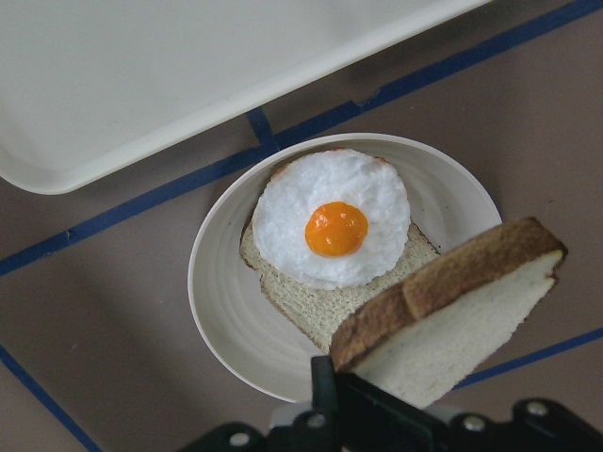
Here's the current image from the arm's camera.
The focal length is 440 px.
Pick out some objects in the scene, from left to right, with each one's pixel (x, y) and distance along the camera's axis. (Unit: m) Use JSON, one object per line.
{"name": "white plastic tray", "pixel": [90, 89], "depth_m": 0.238}
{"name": "white plate", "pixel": [255, 342], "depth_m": 0.307}
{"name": "fried egg", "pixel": [337, 218], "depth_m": 0.246}

